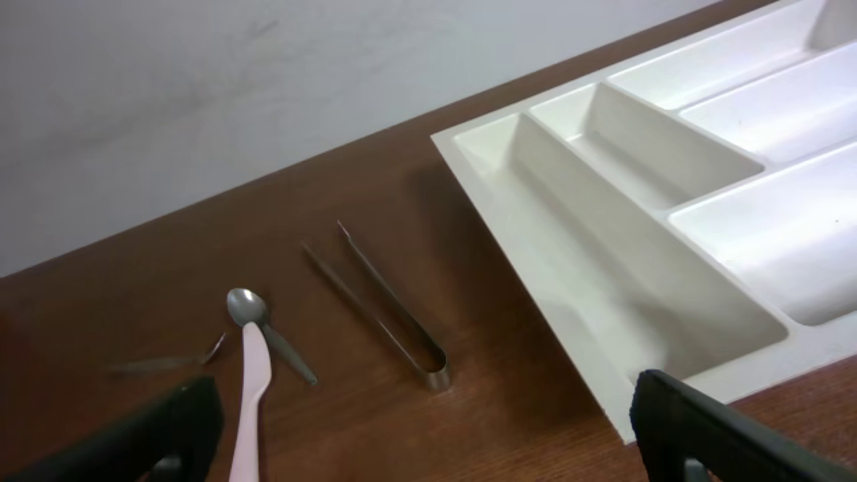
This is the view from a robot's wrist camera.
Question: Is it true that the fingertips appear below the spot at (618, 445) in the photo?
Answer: No.

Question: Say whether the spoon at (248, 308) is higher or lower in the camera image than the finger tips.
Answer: Higher.

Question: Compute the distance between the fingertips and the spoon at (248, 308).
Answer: 314 mm.

